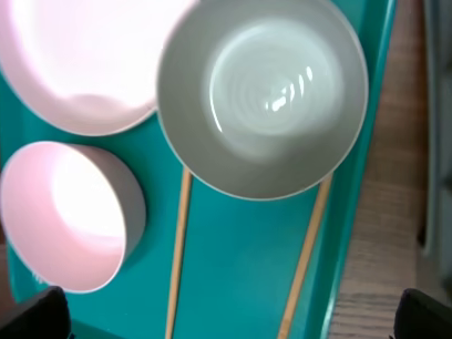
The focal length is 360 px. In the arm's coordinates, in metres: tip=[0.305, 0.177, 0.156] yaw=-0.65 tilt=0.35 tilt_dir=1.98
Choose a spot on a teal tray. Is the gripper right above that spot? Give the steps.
Teal tray: pixel (245, 234)
Going straight down, the gripper lands at: (295, 189)
Offset right in the picture: about -0.041 m
Offset up in the picture: about -0.053 m
Picture right, in the arm's axes = (cos(yaw), sin(yaw)) = (cos(-0.65), sin(-0.65)) = (0.796, -0.605)
Picture up, in the arm's axes = (-sin(yaw), cos(yaw)) = (0.605, 0.796)
Move = offset right * picture right + offset up * picture up = -0.041 * (0.796, -0.605) + (-0.053) * (0.605, 0.796) = (-0.065, -0.017) m
Target = tip + move = (0.305, 0.177) + (-0.065, -0.017) = (0.240, 0.160) m
Length of the move = sqrt((-0.065)^2 + (-0.017)^2) = 0.067 m
Lined up (within 0.02 m)? 0.067 >= 0.02, so no
